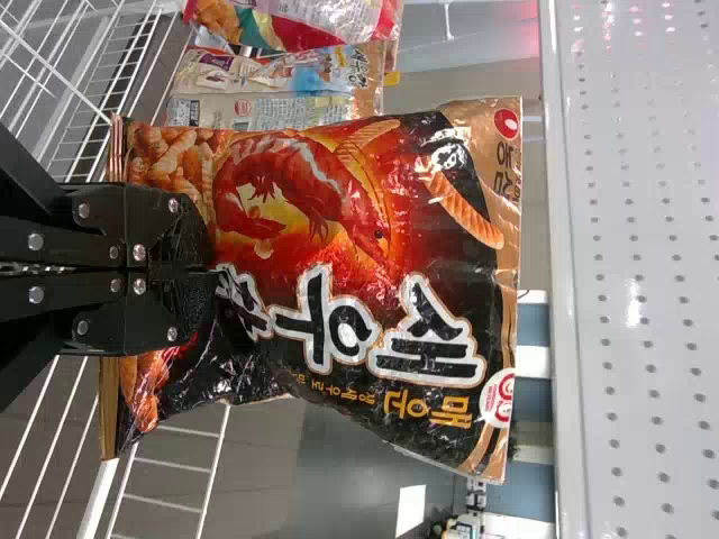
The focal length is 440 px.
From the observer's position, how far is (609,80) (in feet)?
1.25

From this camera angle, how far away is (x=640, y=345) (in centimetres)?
29.0

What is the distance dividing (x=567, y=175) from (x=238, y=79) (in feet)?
0.97

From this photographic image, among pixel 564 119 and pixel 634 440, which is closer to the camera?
pixel 634 440

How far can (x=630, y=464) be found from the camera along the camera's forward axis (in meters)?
0.26

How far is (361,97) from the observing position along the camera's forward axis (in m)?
0.39

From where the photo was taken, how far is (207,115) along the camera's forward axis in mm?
395

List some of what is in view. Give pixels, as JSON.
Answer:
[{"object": "bag", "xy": [337, 258]}]

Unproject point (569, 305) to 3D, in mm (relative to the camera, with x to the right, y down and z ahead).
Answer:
(144, 28, 310)

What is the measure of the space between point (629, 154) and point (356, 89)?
23.3 cm

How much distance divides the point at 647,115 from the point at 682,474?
271 mm

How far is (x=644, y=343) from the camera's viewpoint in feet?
0.95

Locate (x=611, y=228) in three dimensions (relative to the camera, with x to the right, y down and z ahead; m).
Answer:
(0.184, -0.029, 0.327)

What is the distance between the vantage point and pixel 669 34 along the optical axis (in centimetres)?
38.6

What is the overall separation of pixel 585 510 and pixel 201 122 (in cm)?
41.0

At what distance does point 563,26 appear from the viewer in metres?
0.42

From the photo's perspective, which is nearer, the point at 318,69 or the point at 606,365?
the point at 606,365
